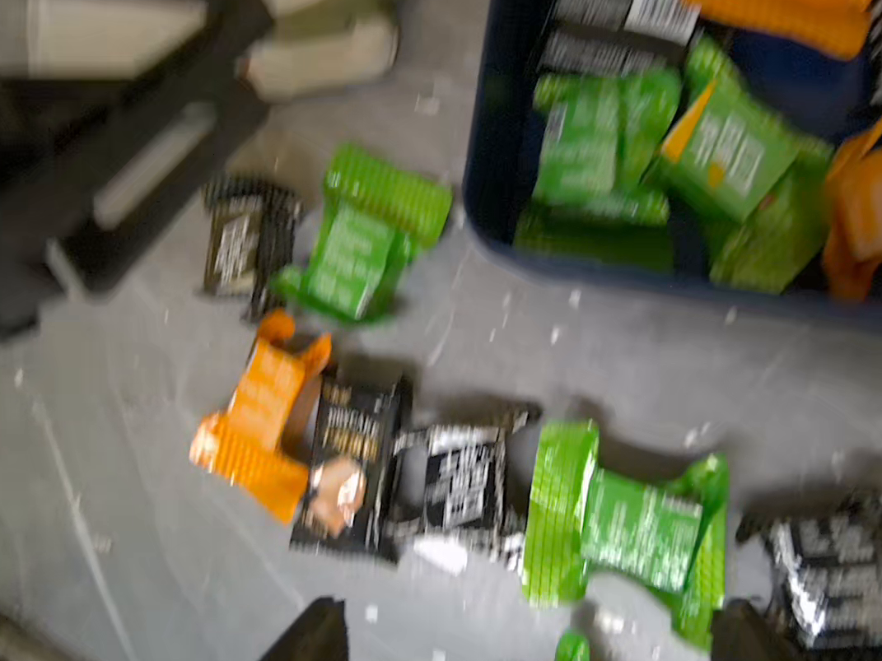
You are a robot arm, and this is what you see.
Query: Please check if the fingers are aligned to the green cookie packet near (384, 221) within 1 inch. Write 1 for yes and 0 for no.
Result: 0
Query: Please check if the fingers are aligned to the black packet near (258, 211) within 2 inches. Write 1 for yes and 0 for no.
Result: 0
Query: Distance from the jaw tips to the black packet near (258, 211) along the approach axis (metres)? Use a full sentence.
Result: Measured along the approach axis, the fingertips are short of the black packet near (258, 211) by 0.203 metres.
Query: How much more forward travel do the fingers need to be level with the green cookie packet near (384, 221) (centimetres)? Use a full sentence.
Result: The approach-axis offset between the TCP and the green cookie packet near (384, 221) is 18.9 centimetres.
